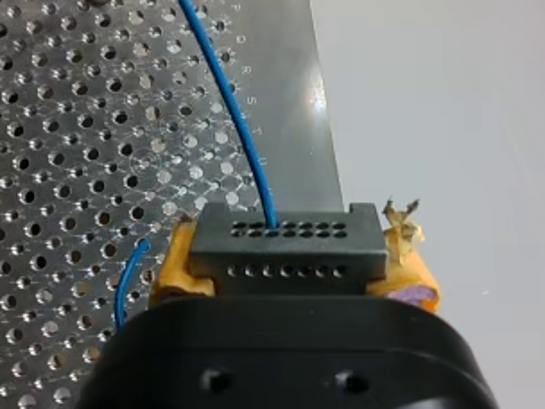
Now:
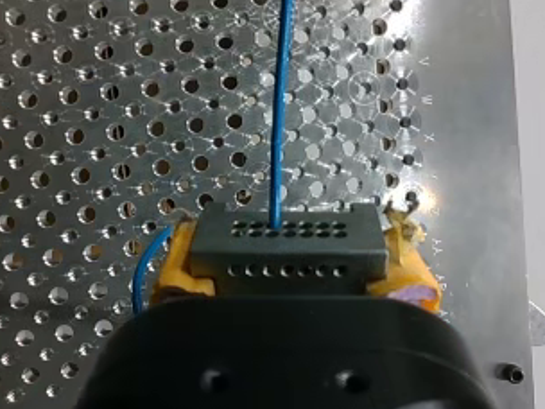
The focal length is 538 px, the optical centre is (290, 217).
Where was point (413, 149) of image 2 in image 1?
hidden
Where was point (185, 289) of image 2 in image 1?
on the gripper
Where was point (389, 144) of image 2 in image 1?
hidden
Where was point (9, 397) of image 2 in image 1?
out of view
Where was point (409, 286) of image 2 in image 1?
on the gripper
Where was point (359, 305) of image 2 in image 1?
on the gripper
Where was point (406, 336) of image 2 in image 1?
on the gripper
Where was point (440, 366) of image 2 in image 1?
on the gripper
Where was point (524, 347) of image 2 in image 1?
out of view
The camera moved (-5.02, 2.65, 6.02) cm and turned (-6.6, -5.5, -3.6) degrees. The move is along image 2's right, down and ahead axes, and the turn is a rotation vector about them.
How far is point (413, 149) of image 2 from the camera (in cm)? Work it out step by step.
Same point in image 1: hidden, so can't triangulate
Depth ≈ 30.4 cm
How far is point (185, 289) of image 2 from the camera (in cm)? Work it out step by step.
Same point in image 1: it moves with the camera, so can't triangulate
Depth ≈ 11.6 cm
